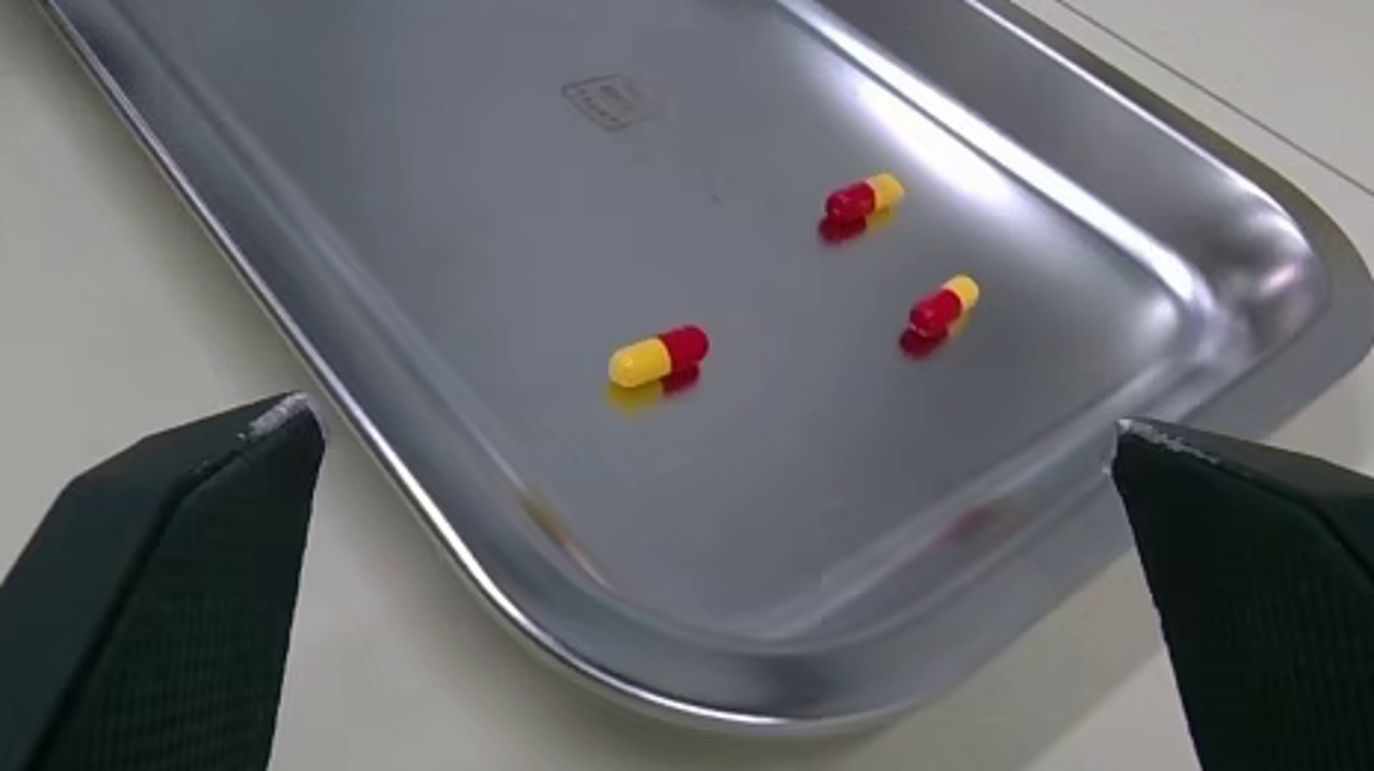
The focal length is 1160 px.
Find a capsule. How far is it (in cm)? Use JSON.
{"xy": [648, 358], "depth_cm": 20.7}
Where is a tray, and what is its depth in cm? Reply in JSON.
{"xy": [509, 63], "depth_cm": 27.8}
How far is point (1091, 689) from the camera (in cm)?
18.1
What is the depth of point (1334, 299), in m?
0.227
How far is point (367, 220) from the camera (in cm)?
23.0
